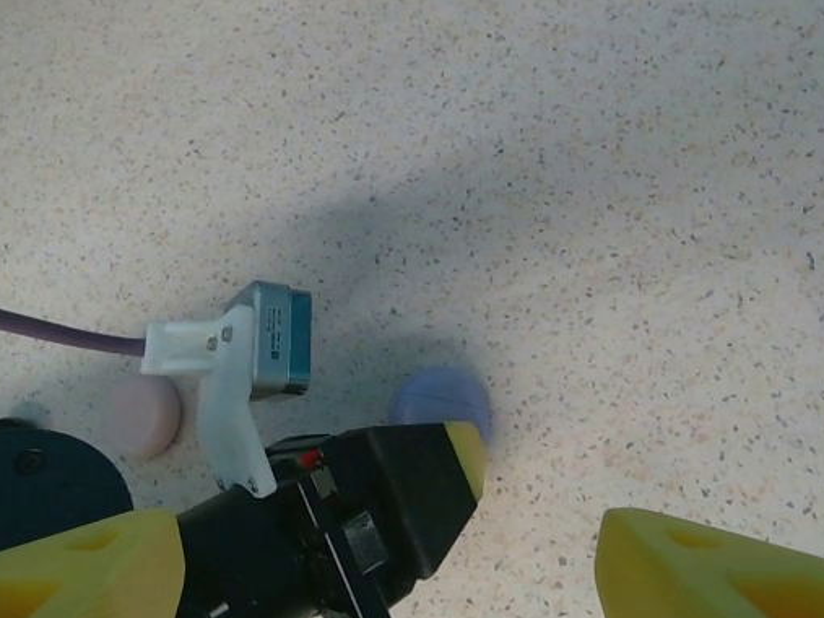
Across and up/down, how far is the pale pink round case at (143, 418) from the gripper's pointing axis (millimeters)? Shift 136 mm left and 147 mm down.
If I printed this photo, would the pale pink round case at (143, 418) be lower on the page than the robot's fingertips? No.
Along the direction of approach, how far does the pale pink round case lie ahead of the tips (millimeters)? Roughly 228 mm ahead of the tips.
